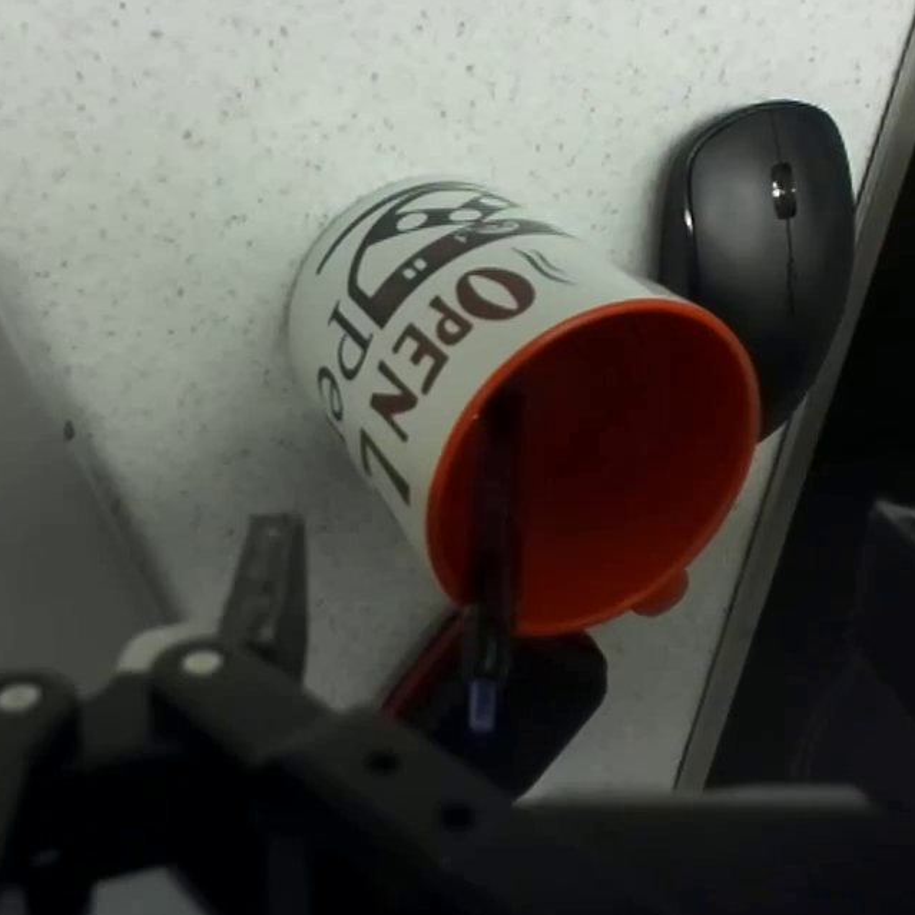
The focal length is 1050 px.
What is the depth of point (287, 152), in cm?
26.7
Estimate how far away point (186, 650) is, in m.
0.116
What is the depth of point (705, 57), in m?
0.300
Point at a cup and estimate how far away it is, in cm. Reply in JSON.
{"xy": [458, 304], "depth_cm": 22.3}
